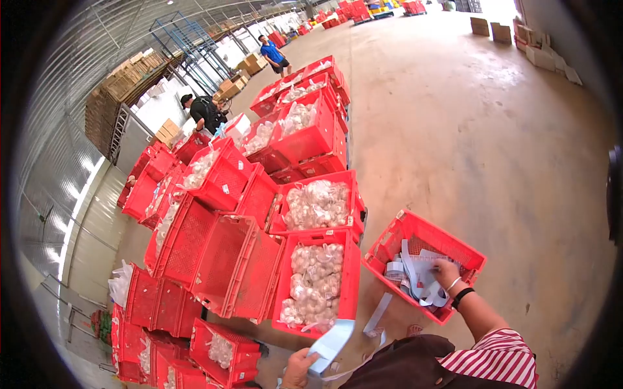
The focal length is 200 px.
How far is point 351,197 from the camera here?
1.20 meters

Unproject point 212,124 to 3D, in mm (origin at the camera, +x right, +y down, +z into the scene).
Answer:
(-1322, -899, 2116)

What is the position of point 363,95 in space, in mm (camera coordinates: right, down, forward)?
(658, -1501, 2631)

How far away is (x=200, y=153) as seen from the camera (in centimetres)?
139.8

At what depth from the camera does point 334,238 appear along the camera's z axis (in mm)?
1101

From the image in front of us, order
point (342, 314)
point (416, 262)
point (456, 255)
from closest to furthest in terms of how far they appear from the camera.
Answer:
point (342, 314), point (456, 255), point (416, 262)

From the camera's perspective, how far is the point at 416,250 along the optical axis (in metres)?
1.23

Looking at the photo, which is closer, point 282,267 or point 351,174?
point 282,267

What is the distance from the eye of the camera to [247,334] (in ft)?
4.29

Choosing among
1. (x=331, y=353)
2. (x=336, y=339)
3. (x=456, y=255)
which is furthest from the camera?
(x=456, y=255)

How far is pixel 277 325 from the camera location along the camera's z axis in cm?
93.0

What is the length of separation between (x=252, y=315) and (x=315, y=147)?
126.5cm

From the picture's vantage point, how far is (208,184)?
1.02 meters

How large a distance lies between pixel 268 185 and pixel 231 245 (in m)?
0.54

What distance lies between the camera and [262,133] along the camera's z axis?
1824 mm

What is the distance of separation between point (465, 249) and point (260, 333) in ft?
5.23

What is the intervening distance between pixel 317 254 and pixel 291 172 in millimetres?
853

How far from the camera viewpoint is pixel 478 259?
731mm

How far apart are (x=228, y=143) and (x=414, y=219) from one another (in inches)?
49.06

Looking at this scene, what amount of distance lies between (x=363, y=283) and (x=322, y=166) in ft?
3.11

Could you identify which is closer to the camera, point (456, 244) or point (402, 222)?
point (456, 244)

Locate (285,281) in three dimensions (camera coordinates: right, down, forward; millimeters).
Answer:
(-204, 516, 1123)

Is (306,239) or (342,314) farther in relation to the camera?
(306,239)
